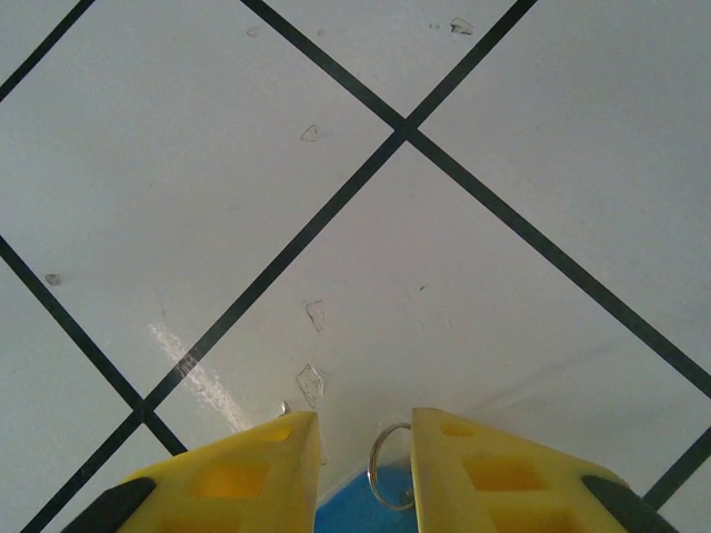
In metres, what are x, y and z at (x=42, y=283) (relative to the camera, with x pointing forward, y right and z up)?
(0.122, -0.088, -0.004)

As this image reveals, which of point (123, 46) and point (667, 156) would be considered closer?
point (667, 156)

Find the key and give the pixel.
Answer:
(353, 518)

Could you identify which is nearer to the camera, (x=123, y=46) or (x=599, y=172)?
(x=599, y=172)

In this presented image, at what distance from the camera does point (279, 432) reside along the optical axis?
81 millimetres

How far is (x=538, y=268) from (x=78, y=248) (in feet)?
0.403

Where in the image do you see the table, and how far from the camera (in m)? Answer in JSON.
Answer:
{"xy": [500, 146], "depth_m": 0.110}

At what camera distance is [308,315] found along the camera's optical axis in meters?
0.111

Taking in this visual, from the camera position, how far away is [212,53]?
123mm

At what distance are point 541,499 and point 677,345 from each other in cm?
6.6

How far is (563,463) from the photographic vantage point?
0.067 metres

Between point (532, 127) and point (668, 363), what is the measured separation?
64 mm

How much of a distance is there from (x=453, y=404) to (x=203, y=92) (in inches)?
4.19

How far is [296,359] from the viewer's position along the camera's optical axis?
0.110 meters

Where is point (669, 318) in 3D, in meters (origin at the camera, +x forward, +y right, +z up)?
(0.100, 0.073, -0.011)

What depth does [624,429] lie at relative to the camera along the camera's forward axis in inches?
3.88

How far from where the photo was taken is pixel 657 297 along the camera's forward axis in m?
0.101

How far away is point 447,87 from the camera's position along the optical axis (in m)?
0.113
